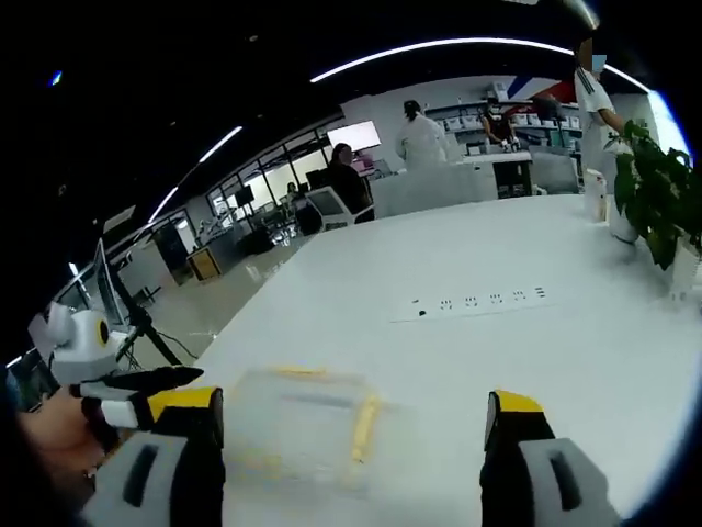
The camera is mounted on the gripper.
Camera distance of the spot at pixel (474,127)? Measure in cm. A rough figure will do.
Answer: 324 cm.
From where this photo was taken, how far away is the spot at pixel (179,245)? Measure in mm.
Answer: 4863 mm.
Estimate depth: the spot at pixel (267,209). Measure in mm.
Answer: 5152 mm.
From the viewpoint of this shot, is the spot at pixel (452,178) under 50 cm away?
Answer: No.
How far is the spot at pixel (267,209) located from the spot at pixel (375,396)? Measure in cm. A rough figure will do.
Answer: 565 cm.
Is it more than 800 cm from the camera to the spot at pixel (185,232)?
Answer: No.
